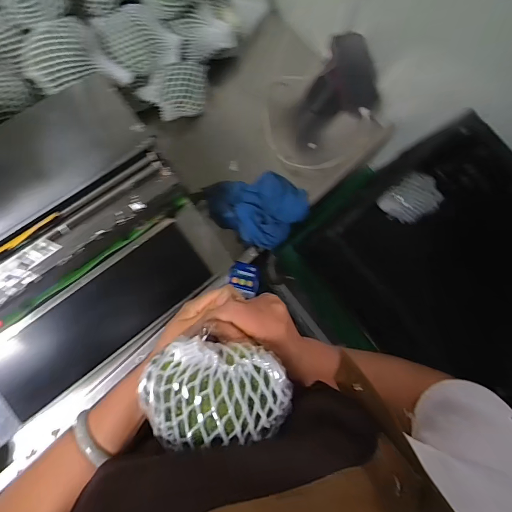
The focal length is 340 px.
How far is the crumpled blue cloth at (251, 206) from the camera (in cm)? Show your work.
Edge pixels: (206, 205), (310, 205)
Physical size: about 23.0 cm
Size in pixels = 310 - 206 = 104 px
Distance from the camera = focal length * physical size / size in pixels = 340 * 23.0 / 104 = 75.2 cm
